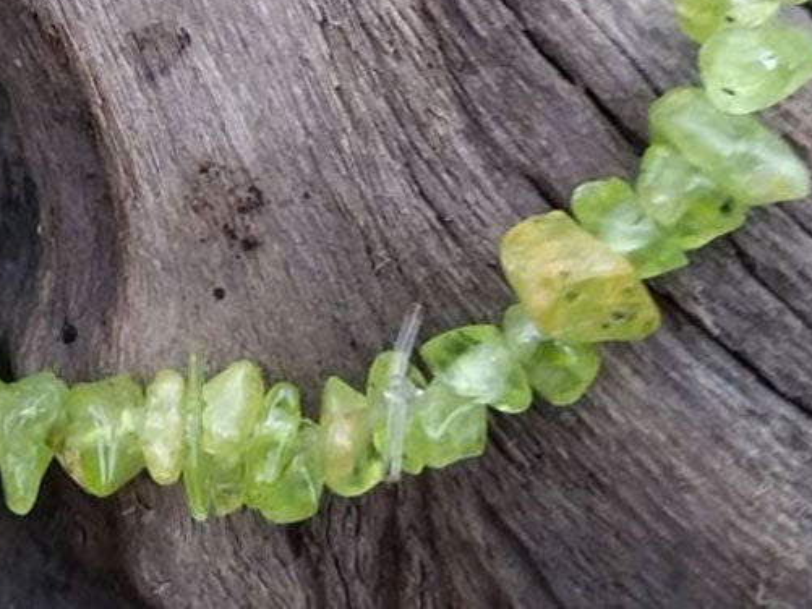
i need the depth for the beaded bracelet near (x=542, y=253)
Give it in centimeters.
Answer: 13.4
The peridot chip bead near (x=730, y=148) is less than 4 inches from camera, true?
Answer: no
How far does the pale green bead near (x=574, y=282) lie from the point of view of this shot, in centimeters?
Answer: 13.3
